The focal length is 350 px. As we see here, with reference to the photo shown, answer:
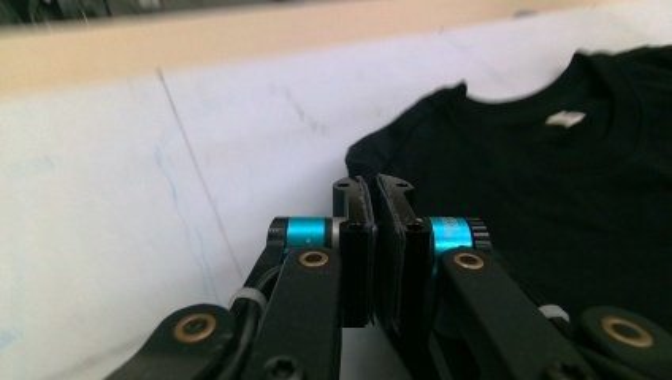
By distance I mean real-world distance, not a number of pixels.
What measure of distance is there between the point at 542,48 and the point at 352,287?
281mm

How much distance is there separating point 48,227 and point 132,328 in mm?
52

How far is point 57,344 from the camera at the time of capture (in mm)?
103

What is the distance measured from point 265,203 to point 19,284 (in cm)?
8.4

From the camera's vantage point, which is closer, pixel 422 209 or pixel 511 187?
pixel 422 209

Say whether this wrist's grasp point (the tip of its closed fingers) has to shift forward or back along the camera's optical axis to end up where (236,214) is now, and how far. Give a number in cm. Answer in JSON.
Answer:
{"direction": "forward", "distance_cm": 2.5}

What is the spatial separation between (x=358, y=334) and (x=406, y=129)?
10.0cm

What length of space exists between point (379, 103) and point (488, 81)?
0.09 meters

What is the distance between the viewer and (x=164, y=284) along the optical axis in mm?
118

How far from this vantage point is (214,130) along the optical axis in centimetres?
16.4

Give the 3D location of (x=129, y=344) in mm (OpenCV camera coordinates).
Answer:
(-64, 48, 106)

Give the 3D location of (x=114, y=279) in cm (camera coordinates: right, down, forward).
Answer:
(-7.6, 3.1, 11.7)

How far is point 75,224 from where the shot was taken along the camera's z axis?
0.13 metres

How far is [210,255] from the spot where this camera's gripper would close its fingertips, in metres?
0.06

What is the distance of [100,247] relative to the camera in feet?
0.40

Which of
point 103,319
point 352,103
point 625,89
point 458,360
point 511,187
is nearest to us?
point 458,360

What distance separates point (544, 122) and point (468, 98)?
48 mm

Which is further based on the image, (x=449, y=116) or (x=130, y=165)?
(x=449, y=116)

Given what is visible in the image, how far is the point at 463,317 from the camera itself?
60 mm

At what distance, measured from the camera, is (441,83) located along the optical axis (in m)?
0.22

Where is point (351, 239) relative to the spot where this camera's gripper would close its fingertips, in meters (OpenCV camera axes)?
(-0.006, 0.004, -0.035)

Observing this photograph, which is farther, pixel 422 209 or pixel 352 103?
pixel 352 103

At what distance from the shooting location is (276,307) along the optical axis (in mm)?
56

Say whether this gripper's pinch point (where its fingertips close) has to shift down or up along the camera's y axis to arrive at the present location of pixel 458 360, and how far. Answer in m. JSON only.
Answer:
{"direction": "down", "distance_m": 0.026}

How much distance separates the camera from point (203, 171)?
0.15 metres

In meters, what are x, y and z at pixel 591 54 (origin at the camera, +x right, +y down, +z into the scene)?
(0.178, -0.095, 0.238)

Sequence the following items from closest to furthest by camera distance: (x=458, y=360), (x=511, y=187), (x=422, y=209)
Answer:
1. (x=458, y=360)
2. (x=422, y=209)
3. (x=511, y=187)
